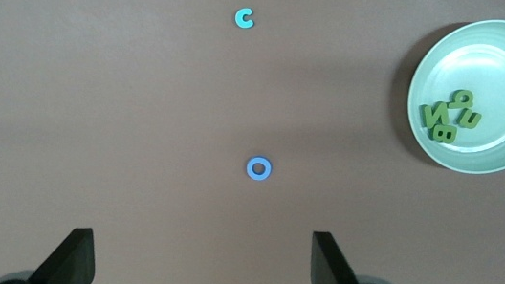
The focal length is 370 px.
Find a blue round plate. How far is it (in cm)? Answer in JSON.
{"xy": [482, 57], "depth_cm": 48.2}
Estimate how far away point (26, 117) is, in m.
0.506
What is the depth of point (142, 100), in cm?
50.1
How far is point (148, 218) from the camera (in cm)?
53.0
